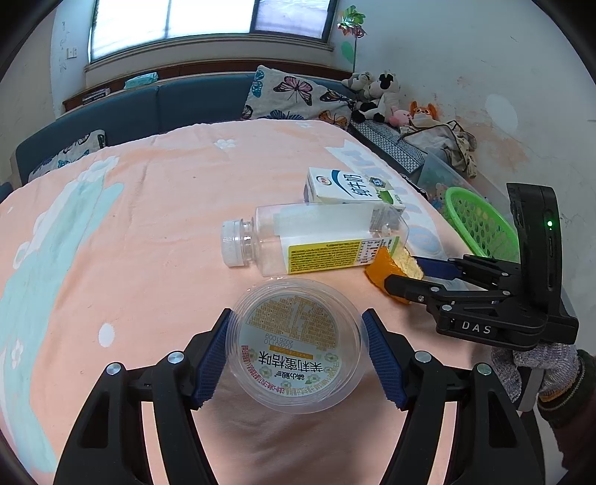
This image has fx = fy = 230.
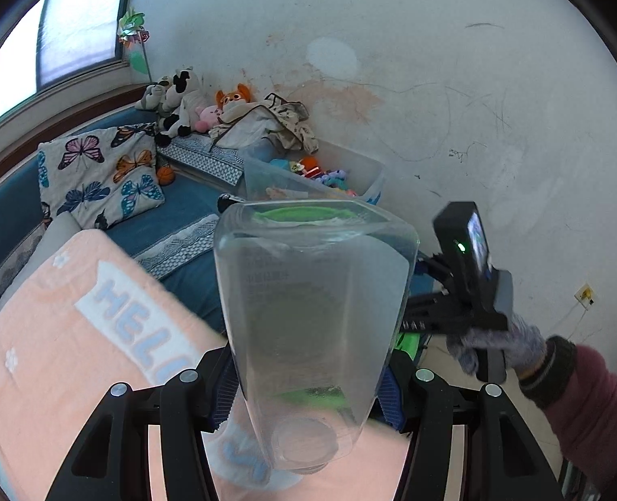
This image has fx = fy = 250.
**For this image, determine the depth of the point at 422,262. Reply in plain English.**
29.9 cm from the camera.

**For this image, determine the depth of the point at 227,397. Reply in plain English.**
The camera is 7.7 cm from the point at 227,397.

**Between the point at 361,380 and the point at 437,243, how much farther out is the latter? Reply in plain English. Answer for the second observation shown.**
About 81.5 cm.

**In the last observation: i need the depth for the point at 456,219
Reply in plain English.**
It's roughly 18.1 cm from the lens.

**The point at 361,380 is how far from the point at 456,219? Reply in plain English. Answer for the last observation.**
It's about 16.1 cm.

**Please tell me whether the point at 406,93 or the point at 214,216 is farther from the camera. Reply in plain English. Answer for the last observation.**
The point at 214,216, it's more distant.

